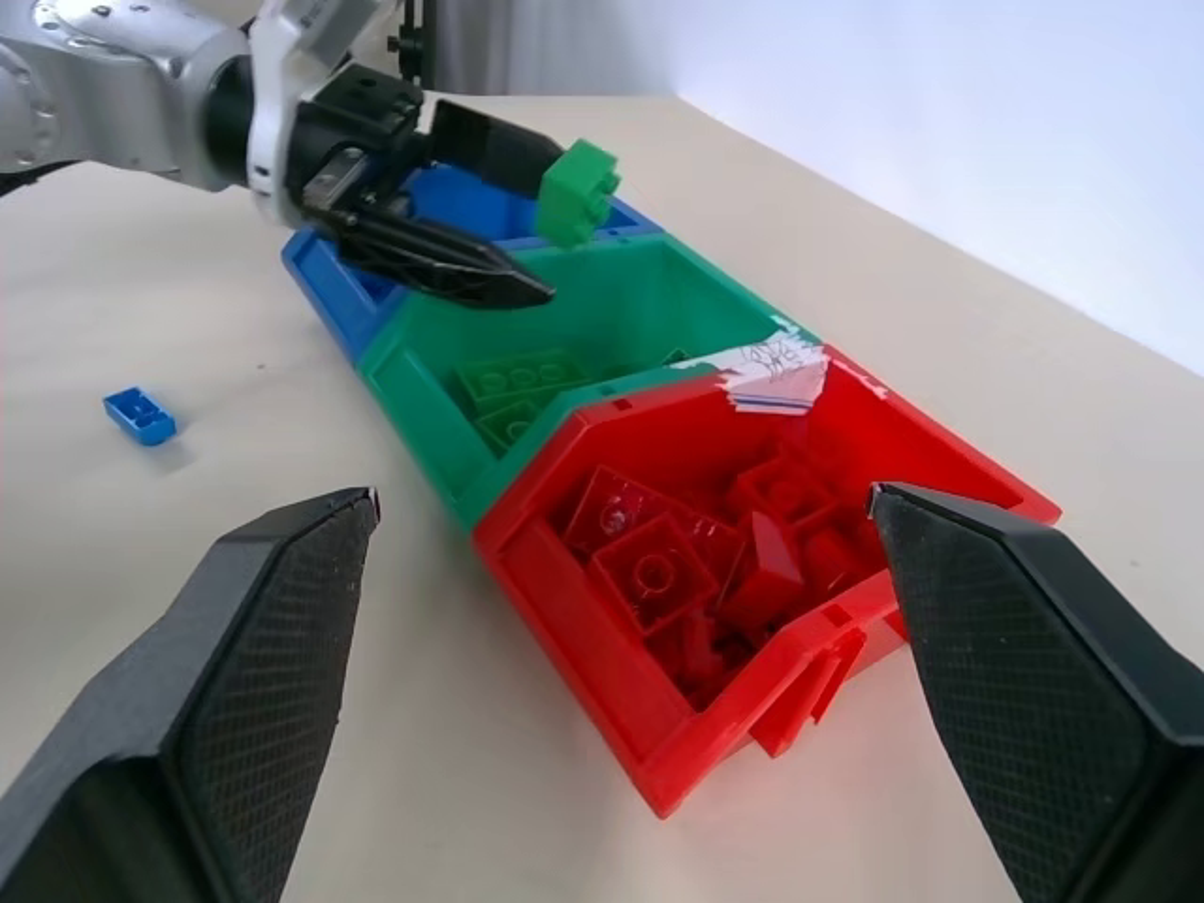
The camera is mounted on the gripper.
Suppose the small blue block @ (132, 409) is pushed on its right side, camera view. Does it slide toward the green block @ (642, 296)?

no

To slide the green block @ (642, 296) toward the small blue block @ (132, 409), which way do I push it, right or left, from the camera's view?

left

